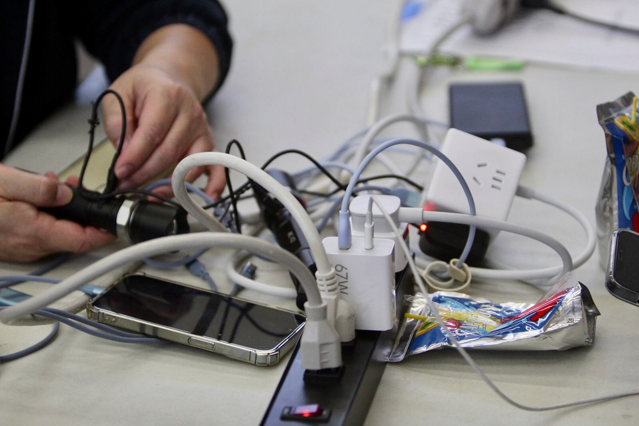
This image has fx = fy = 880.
For the log: distance between the white charging cable near (298, 214) and the black flashlight near (123, 216) in m?
=> 0.209 m.
Depth estimate for the smartphone near (198, 317), please. I need it in m.
=> 0.632 m.
Distance of the black flashlight near (123, 216) from the lens in m?
=> 0.697 m.
How far is the candy wrapper packaging near (501, 322) from the spot at pixel (433, 266) in m?
=> 0.082 m.
The spot at pixel (393, 353) — depth in m?
=> 0.611 m.
